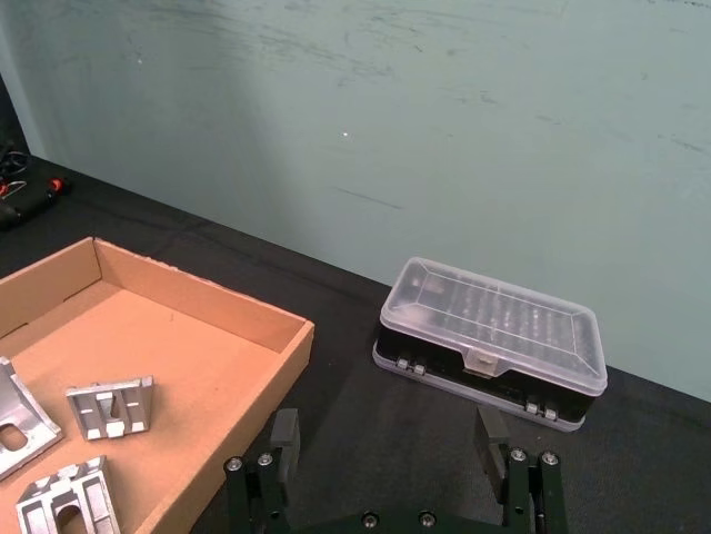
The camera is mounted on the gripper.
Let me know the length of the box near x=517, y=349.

15.4 cm

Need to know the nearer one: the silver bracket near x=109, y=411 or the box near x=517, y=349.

the silver bracket

